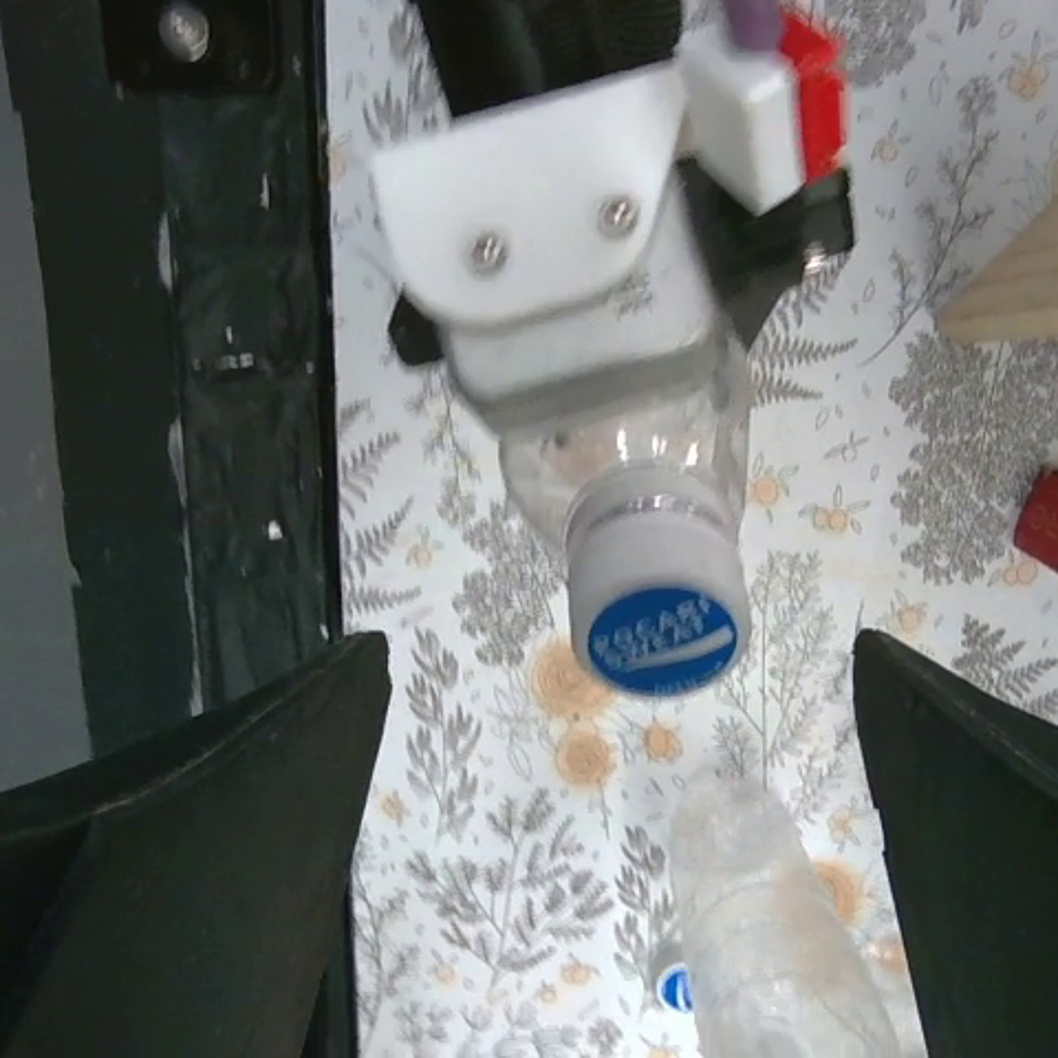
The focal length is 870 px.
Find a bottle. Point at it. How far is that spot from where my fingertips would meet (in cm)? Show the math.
Where the fingertips would meet: at (618, 650), depth ≈ 14.9 cm
Bottle: at (781, 979), depth ≈ 28.4 cm
Forward = object depth − fingertip depth = 28.4 − 14.9 = 13.5 cm
Right of the fingertips ≈ 5.2 cm
Down from the fingertips ≈ 12.6 cm
Total distance = √(forward² + right² + down²) = √(13.5² + 5.2² + 12.6²) = 19.2 cm
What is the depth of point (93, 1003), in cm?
6.9
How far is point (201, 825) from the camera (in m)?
0.084
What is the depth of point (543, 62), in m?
0.176
